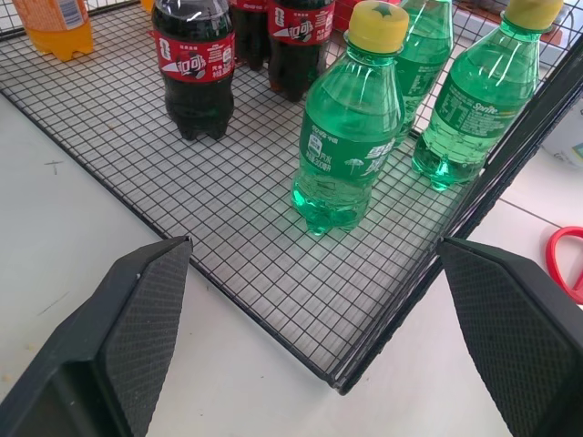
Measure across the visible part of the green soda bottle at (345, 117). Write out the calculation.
Real size ≈ 6.0 cm
Edges: (304, 110), (400, 127)
Apparent size = √((400 − 304)² + (127 − 110)²) = 97 px
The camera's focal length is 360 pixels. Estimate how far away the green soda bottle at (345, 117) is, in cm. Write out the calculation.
Distance = focal length × real size / apparent size = 360 × 6.0 / 97 = 22.3 cm
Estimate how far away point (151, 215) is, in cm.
28.8
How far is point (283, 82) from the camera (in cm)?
37.1
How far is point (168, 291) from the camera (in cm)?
8.5
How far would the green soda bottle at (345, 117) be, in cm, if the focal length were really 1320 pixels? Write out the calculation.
Distance = focal length × real size / apparent size = 1320 × 6.0 / 97 = 81.6 cm
